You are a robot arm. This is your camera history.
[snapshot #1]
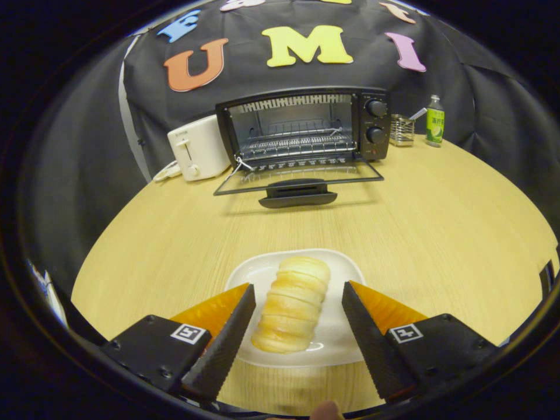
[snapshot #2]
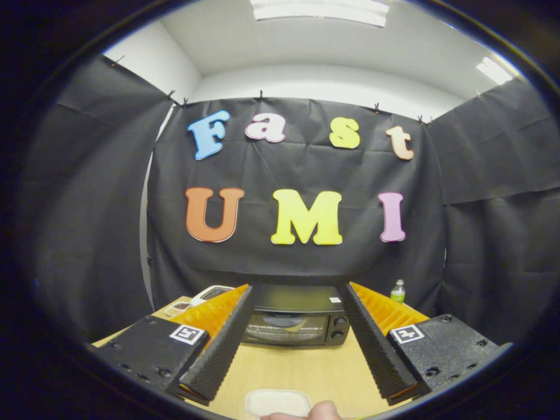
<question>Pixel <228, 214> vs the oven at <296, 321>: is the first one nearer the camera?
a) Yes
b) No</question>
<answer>b</answer>
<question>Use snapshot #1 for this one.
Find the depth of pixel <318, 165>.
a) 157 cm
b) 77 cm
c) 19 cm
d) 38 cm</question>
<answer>d</answer>
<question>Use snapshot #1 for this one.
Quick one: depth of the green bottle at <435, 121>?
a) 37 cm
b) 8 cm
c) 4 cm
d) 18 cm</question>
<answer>a</answer>
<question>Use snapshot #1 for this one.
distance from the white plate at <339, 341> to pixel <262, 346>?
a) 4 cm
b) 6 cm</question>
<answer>b</answer>
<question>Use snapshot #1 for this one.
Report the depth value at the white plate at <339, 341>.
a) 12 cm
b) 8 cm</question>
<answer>a</answer>
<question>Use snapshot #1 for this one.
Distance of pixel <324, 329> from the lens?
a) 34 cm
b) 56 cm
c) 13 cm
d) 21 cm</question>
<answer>c</answer>
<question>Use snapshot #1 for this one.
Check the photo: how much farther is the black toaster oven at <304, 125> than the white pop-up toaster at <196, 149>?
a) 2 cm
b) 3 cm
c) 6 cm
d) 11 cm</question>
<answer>d</answer>
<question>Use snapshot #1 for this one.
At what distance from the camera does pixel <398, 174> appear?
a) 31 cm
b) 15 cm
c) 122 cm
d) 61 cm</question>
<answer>a</answer>
